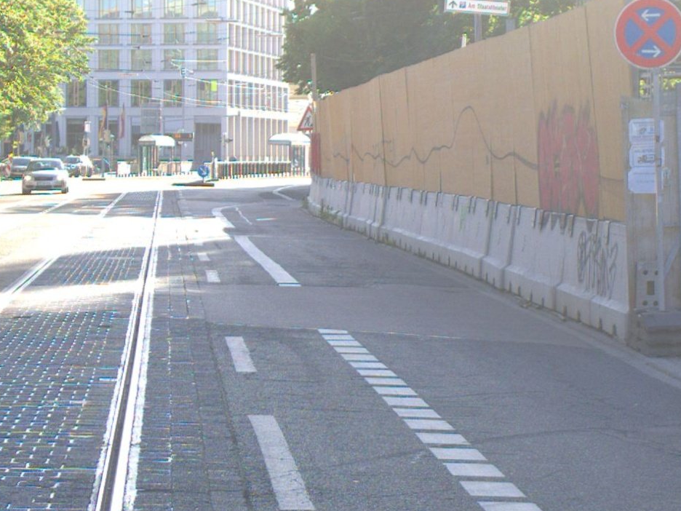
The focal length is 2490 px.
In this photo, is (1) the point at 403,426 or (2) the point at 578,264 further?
(2) the point at 578,264

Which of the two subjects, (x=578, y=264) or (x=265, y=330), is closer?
(x=265, y=330)

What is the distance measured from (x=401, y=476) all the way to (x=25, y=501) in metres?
2.04

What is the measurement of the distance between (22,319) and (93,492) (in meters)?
11.7

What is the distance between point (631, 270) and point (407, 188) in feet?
74.6

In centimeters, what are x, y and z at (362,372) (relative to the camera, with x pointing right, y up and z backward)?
(16, -83, -1794)

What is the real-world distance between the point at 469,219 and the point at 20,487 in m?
25.2

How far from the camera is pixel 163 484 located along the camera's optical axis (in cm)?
1132

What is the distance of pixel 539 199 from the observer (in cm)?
2948

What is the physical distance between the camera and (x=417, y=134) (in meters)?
43.5

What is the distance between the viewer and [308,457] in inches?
498

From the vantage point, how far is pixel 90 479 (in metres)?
11.5

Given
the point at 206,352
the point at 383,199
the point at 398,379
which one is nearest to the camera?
the point at 398,379

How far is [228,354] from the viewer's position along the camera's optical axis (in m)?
19.0

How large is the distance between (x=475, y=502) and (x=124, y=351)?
8.26m

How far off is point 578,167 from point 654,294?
191 inches

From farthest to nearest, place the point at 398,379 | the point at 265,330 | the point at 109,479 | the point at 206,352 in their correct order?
the point at 265,330
the point at 206,352
the point at 398,379
the point at 109,479

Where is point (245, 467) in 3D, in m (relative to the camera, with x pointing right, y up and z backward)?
(-0.46, -1.02, -12.10)

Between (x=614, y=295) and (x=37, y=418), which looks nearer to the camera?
(x=37, y=418)

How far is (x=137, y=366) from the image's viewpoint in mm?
17895

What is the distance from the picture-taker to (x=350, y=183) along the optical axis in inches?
2465

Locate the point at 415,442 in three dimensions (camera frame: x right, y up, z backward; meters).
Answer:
(0.40, -1.01, -13.57)

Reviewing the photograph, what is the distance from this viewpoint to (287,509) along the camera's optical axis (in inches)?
421
